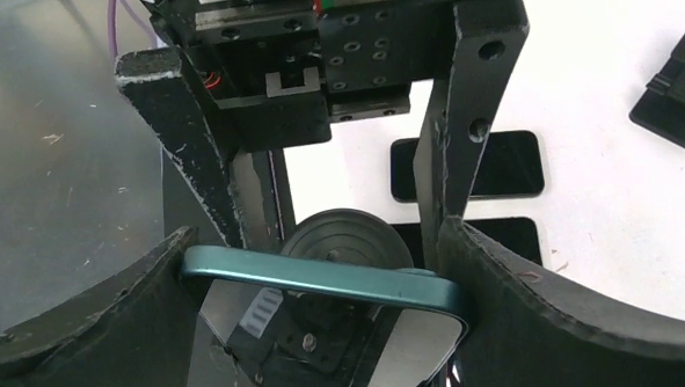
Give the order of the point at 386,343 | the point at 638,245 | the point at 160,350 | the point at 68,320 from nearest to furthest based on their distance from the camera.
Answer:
the point at 68,320 → the point at 160,350 → the point at 386,343 → the point at 638,245

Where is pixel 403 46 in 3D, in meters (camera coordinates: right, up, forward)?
(0.020, 0.047, 0.159)

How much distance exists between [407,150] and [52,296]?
0.42 m

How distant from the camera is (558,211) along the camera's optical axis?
481 mm

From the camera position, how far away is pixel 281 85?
0.18 meters

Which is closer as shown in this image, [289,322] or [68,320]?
[68,320]

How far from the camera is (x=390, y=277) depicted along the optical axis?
118mm

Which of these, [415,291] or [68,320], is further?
[415,291]

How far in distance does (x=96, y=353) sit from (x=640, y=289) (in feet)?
1.56

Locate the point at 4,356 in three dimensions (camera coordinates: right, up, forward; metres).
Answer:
(-0.040, -0.019, 0.058)

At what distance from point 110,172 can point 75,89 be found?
159 mm

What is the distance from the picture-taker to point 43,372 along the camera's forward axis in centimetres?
6.5

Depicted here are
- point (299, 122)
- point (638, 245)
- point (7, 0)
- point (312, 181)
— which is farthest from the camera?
point (7, 0)

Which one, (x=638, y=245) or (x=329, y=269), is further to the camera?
(x=638, y=245)

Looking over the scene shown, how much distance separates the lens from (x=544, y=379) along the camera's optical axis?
78 millimetres

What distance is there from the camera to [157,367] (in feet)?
0.35

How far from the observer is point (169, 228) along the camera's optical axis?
1.770ft

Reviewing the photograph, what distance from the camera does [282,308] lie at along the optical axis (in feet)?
0.43

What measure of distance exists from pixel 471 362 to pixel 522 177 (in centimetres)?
40.7

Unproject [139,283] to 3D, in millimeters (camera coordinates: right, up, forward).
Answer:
(-40, -18, 98)

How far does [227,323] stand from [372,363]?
1.69 inches

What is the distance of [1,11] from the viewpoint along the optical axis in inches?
29.55

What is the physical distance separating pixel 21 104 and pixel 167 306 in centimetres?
70.1
